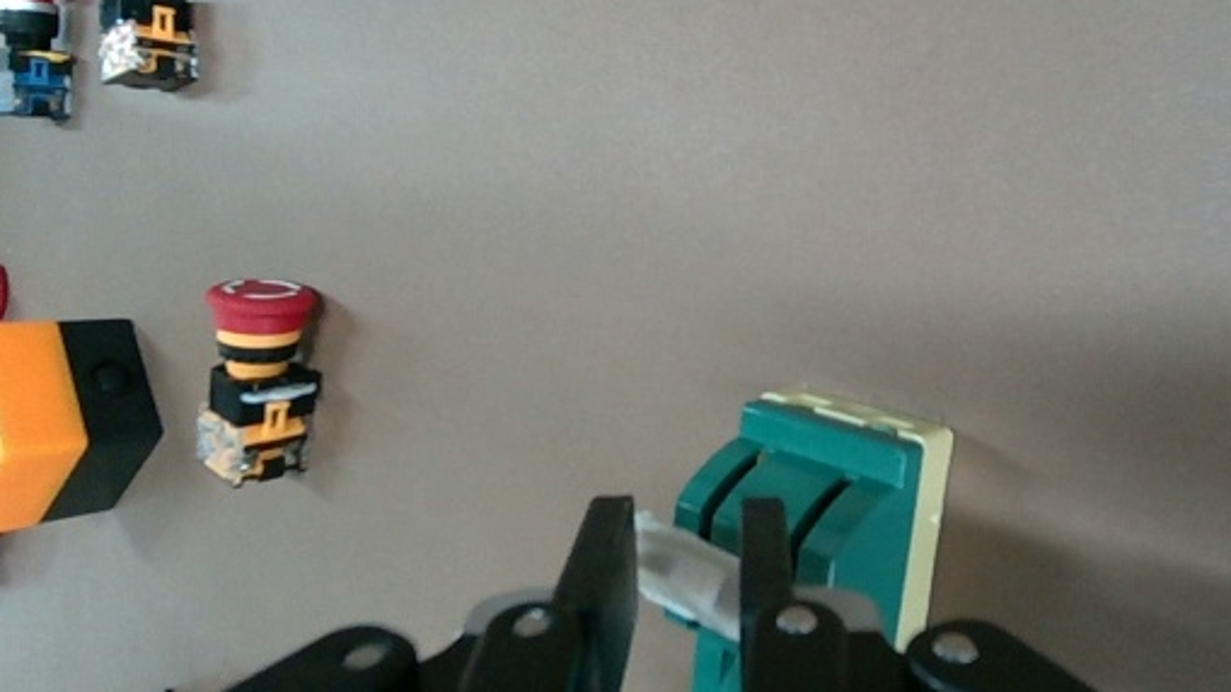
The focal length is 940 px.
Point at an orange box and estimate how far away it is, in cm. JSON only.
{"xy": [49, 422], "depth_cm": 41.9}
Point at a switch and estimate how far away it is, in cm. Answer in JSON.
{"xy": [821, 521], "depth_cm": 18.9}
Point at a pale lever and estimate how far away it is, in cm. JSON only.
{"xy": [683, 572], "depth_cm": 17.6}
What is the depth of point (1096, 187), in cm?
20.0
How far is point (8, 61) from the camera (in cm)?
51.5
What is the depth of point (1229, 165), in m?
0.18
